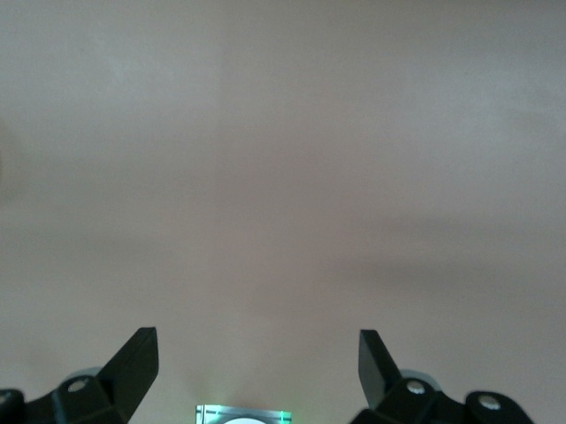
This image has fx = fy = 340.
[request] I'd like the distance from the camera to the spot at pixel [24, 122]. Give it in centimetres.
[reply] 56.2 centimetres
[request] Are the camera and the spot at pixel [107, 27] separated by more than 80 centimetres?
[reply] Nope
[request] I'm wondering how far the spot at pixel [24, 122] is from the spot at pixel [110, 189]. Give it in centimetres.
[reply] 17.2 centimetres
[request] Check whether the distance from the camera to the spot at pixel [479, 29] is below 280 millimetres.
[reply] Nope
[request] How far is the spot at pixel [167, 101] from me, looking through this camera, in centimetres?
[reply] 55.0 centimetres
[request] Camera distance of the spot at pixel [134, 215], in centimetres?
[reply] 59.9 centimetres
